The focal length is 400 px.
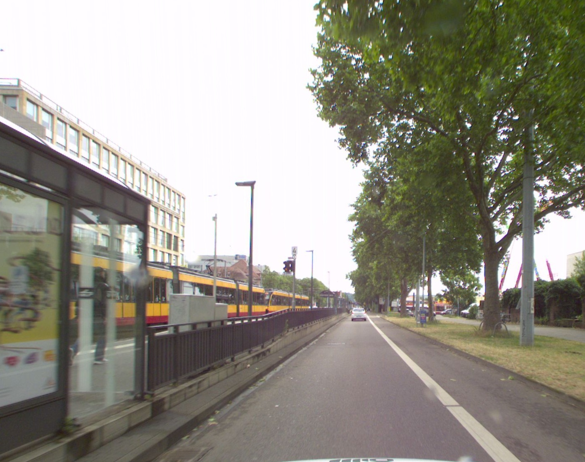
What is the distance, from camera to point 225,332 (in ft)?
27.9

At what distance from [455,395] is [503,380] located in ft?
6.18

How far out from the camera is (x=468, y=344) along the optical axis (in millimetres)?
13570

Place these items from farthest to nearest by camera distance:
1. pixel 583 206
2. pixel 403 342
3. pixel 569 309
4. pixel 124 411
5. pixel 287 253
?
pixel 569 309 > pixel 583 206 > pixel 287 253 > pixel 403 342 > pixel 124 411

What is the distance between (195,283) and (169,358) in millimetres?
21813

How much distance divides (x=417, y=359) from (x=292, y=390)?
204 inches

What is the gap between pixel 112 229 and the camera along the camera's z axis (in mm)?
5079

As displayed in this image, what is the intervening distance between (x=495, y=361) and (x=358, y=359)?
394 cm

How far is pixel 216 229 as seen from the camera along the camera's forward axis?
27.7ft

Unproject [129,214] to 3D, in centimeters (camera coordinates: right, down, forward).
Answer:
(-192, -14, 534)

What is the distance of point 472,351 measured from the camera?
450 inches

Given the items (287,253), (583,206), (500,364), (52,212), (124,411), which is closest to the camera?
(52,212)

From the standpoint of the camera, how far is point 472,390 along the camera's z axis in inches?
256

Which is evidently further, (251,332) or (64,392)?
(251,332)

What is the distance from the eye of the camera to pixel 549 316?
93.7ft

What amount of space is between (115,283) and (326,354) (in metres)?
9.09

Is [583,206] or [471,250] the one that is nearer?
[583,206]

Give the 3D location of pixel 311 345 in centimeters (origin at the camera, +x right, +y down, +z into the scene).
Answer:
(78, 475, 1642)

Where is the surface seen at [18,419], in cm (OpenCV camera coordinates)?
(-222, 154, 345)

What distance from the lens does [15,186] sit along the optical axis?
366cm

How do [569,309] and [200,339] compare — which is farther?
[569,309]

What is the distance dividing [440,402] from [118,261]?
4.98 m

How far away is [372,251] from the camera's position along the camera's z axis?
35.2 m
